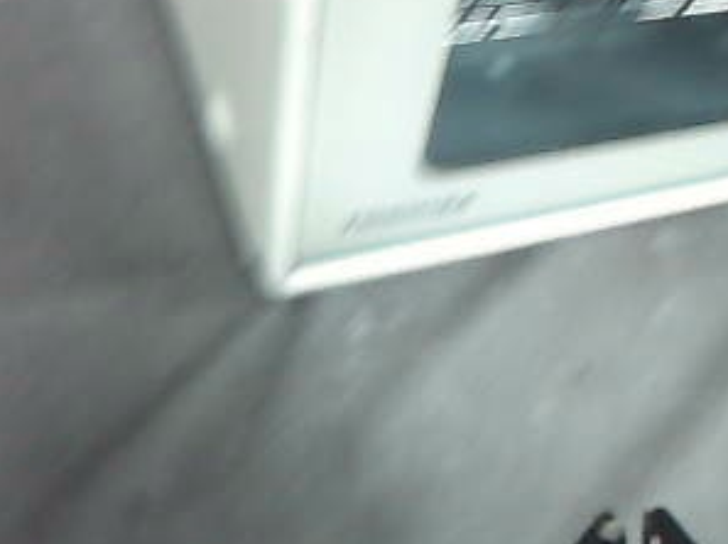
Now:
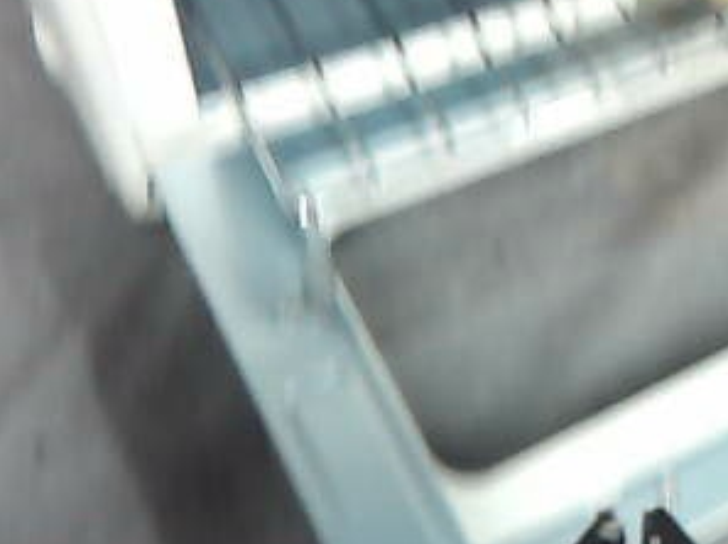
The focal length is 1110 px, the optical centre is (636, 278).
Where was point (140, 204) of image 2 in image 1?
[273, 276]
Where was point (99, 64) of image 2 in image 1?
[291, 150]
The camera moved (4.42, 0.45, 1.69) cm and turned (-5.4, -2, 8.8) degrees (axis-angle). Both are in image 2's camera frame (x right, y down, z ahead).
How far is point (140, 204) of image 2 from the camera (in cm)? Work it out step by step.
Same point in image 1: (273, 276)
Lens distortion: small
With the camera's turn undone = (273, 276) rotated by (5.4, 2, -8.8) degrees = (310, 224)
Shift in x = 310 - 140 = 170 px
Pixels from centre = 310 - 636 = -326 px
Depth = (focal length * move right - pixels from centre * move ahead) / shift = (1110 * 4.42 - (-326) * 1.69) / 170 = (4906.2 - (-550.94)) / 170 = 5457.14 / 170 = 32.1 cm
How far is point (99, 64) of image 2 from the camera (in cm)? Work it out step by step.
Same point in image 1: (291, 150)
Lens distortion: small
With the camera's turn undone = (291, 150) rotated by (5.4, 2, -8.8) degrees = (305, 97)
Shift in x = 305 - 99 = 206 px
Pixels from centre = 305 - 636 = -331 px
Depth = (focal length * move right - pixels from centre * move ahead) / shift = (1110 * 4.42 - (-331) * 1.69) / 206 = (4906.2 - (-559.39)) / 206 = 5465.59 / 206 = 26.5 cm
